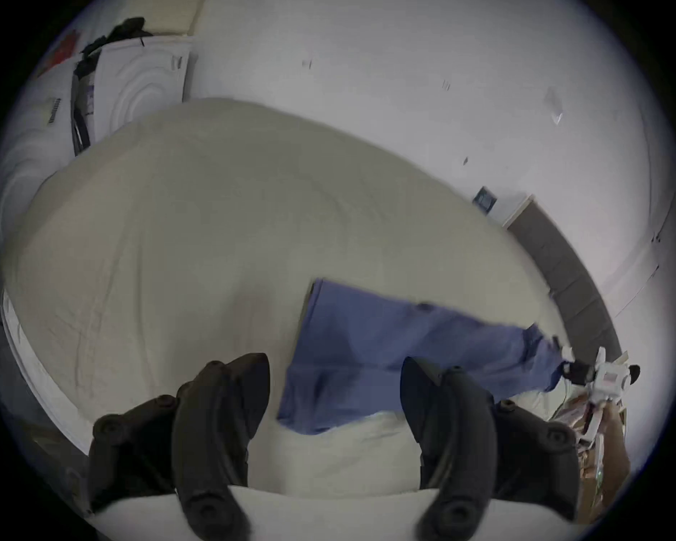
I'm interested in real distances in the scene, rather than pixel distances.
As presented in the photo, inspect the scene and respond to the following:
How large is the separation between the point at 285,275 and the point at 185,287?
120 mm

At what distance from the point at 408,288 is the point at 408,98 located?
978 mm

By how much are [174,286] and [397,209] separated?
1.643ft

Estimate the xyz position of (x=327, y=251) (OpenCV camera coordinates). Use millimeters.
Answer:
(-16, -28, 297)

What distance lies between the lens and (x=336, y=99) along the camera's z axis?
759 mm

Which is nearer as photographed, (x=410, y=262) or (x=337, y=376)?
(x=337, y=376)

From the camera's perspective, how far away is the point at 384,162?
2.685ft

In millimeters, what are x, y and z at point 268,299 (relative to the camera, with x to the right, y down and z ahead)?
(-77, 32, 216)

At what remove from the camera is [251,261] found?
0.235 meters

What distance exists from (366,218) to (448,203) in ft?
2.141

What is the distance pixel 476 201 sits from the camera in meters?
1.090

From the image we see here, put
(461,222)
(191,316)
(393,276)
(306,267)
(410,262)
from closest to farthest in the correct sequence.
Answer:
(191,316), (306,267), (393,276), (410,262), (461,222)

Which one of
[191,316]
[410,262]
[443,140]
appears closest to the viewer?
[191,316]

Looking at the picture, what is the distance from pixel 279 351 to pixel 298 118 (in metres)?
1.061

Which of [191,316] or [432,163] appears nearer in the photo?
[191,316]

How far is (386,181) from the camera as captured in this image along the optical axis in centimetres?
62.7

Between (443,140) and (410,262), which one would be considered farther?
(443,140)

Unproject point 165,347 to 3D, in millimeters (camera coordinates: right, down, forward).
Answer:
(-163, 72, 138)

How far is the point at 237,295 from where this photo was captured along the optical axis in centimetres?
20.4

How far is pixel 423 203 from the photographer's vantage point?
64.2 centimetres

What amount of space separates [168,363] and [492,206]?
1.636 m

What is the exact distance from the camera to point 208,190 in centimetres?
27.4

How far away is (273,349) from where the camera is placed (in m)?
0.187
